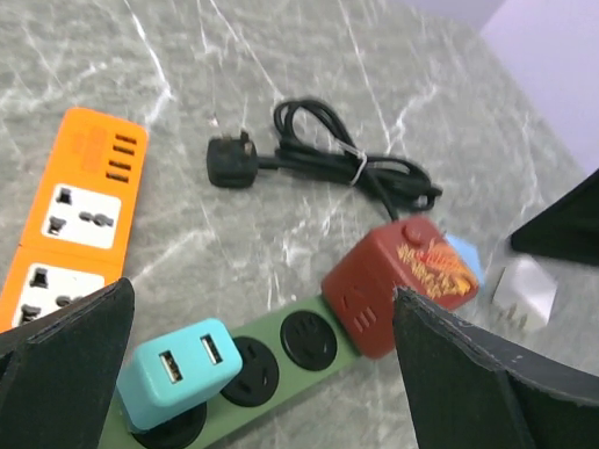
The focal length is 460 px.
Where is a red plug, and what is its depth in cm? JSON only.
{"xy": [405, 253], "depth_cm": 23.6}
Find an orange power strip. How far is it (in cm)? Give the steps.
Pixel: (70, 253)
Edges: (27, 217), (126, 251)
Apparent span = √((126 − 27)² + (251 − 217)²) = 105 px
True span ≈ 5.0 cm
Depth = focal length × true span ÷ apparent span = 460 × 5.0 ÷ 105 = 21.9 cm
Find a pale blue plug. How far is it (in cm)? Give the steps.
Pixel: (179, 369)
Edges: (121, 399), (233, 343)
Apparent span = √((233 − 121)² + (399 − 343)²) = 125 px
True span ≈ 5.0 cm
Depth = focal length × true span ÷ apparent span = 460 × 5.0 ÷ 125 = 18.4 cm
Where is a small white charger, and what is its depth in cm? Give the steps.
Pixel: (527, 290)
Edges: (502, 272), (548, 318)
Apparent span = √((548 − 502)² + (318 − 272)²) = 65 px
True span ≈ 5.6 cm
Depth = focal length × true span ÷ apparent span = 460 × 5.6 ÷ 65 = 39.6 cm
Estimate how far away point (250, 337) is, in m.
0.244
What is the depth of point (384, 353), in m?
0.255
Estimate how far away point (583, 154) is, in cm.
70.0
